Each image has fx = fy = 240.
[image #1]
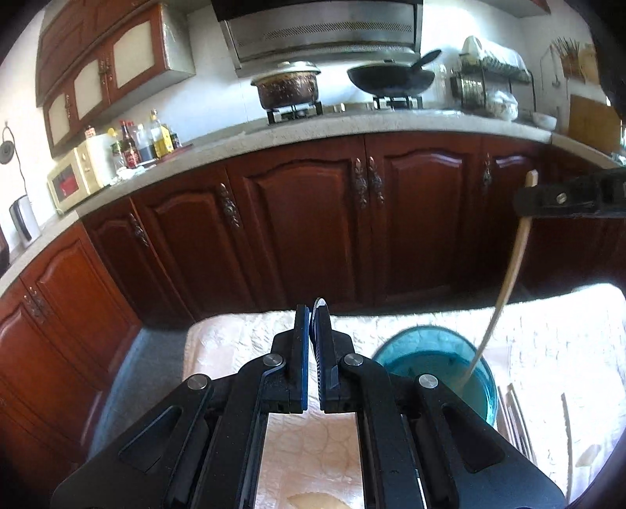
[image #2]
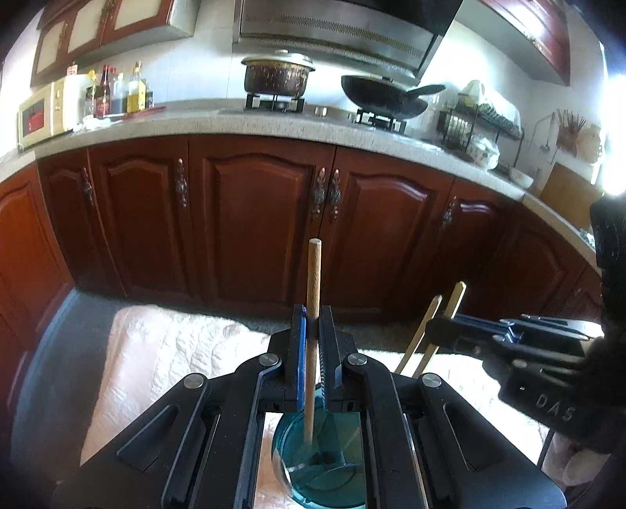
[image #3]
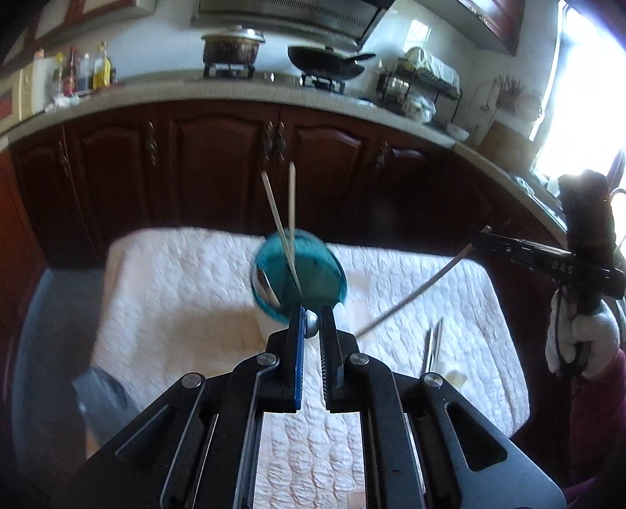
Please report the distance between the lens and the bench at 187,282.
Depth: 0.356 meters.
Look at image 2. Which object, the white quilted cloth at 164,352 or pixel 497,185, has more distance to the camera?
It's pixel 497,185.
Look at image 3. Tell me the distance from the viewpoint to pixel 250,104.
It's 0.620 meters away.
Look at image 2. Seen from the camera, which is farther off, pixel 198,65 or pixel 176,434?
The more distant is pixel 198,65.
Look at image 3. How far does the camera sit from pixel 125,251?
The depth is 0.342 meters.
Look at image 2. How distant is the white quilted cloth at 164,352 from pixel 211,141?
0.514 meters
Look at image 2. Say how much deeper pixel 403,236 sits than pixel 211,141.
Around 0.220 meters deeper.
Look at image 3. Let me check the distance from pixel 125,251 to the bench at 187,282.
About 0.143 meters apart.
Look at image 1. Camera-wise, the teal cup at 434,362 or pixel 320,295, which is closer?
The teal cup at 434,362, it seems.
